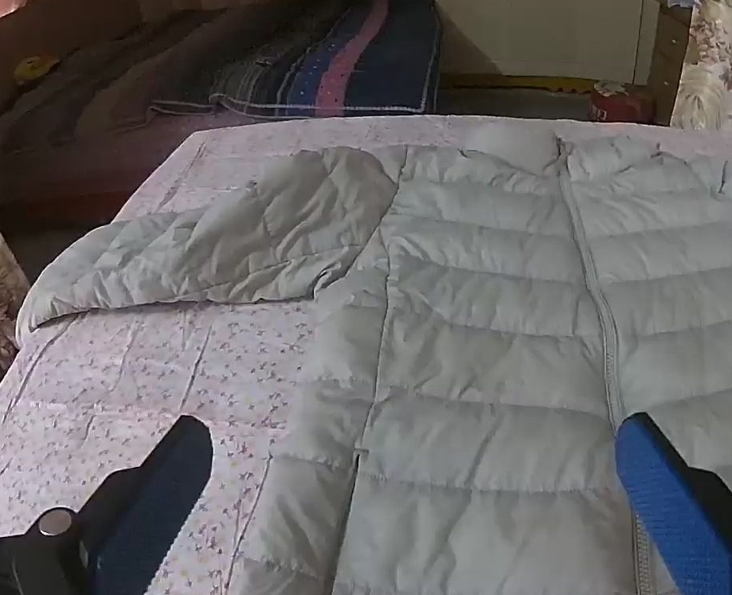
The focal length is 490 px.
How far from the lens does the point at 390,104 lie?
4.190ft

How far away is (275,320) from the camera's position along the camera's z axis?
0.367m

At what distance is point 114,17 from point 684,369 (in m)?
3.577

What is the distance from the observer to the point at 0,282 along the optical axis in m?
1.059

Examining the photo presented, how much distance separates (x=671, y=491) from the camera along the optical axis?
77mm

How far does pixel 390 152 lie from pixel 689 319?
0.958 ft

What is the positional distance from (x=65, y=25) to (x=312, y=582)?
10.546 ft

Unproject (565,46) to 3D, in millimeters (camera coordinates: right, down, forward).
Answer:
(1056, -1356, 2248)

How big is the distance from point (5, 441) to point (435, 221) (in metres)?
0.395

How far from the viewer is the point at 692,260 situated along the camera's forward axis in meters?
0.317

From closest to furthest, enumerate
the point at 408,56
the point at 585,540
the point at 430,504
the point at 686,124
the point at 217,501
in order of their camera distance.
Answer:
the point at 585,540 < the point at 430,504 < the point at 217,501 < the point at 686,124 < the point at 408,56

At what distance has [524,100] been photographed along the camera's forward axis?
2.336 m

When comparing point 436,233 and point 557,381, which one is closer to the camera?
point 557,381

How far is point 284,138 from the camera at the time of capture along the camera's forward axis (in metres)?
0.598

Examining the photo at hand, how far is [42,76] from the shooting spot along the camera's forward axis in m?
1.947

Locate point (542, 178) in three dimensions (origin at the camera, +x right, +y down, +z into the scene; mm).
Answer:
(158, -108, 416)

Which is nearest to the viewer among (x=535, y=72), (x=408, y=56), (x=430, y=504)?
(x=430, y=504)

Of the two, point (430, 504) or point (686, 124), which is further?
point (686, 124)

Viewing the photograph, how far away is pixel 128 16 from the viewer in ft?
8.963

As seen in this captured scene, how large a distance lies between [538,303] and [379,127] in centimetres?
36.7

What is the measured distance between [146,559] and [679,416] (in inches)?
10.49

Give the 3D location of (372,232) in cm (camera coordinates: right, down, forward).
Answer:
(0.5, -5.1, 38.1)

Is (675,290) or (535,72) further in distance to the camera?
(535,72)
